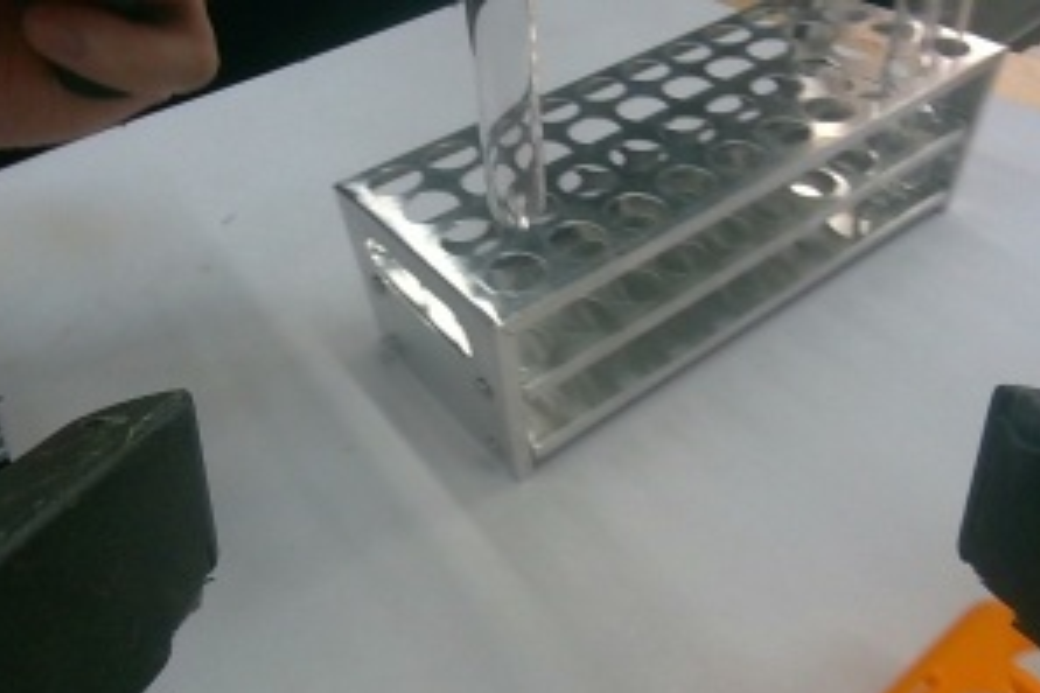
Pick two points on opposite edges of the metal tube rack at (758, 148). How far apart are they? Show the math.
True size ≈ 11.4 cm
Edge pixels: (614, 67), (768, 309)
Size in the image = √((768 - 614)² + (309 - 67)²) = 287 px
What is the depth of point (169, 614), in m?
0.078
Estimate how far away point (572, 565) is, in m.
0.242
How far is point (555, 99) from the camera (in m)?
0.295
